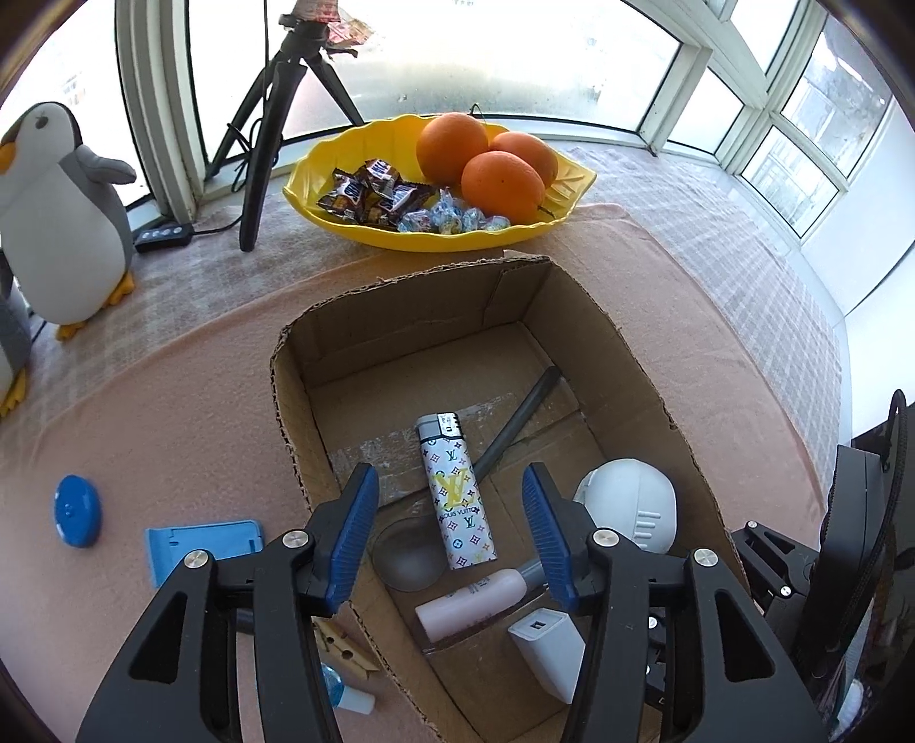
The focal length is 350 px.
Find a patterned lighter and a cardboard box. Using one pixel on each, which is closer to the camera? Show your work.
Patterned lighter: at (462, 522), depth ≈ 15.5 cm
Cardboard box: at (462, 339), depth ≈ 22.8 cm
Compare the depths: 15.5 < 22.8
Closer to the camera: patterned lighter
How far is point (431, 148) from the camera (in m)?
0.277
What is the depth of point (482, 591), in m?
0.145
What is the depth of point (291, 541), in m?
0.073
